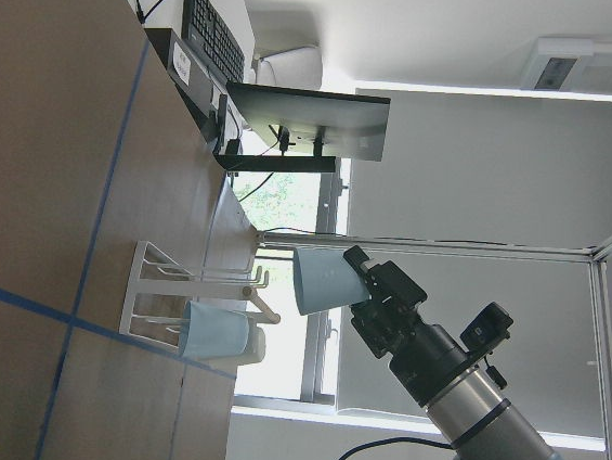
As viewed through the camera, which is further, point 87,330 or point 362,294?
point 87,330

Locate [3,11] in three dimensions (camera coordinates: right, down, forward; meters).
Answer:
(-0.262, -0.189, 0.435)

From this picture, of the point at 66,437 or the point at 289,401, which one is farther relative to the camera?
the point at 289,401

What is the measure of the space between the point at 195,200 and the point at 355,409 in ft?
5.841

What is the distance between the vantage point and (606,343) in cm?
121.0

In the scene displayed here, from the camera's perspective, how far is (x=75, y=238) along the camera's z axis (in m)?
0.561

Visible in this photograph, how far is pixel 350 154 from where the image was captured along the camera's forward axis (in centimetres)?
132.3

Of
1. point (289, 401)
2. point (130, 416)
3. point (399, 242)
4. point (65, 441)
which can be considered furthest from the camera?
point (289, 401)

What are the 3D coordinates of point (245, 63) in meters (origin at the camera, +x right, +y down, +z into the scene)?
(-0.190, -0.521, 1.583)

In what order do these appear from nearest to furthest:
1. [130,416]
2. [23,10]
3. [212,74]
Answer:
[23,10] → [130,416] → [212,74]

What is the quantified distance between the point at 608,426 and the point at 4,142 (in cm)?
132.4

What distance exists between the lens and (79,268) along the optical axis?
0.572 metres

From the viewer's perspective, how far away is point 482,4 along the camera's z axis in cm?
219.1

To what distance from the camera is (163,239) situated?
2.604 feet

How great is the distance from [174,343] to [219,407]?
1.192ft

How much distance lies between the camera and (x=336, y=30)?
2421mm

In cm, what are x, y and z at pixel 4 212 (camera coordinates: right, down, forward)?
(-27.1, -1.6, 45.1)

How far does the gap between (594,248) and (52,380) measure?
127.3 centimetres

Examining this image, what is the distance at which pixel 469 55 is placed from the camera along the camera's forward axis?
2.500 metres

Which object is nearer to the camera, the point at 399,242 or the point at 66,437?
the point at 66,437

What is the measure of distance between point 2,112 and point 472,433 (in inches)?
19.40

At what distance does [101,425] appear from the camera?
2.087ft

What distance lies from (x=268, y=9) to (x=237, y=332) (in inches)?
79.53
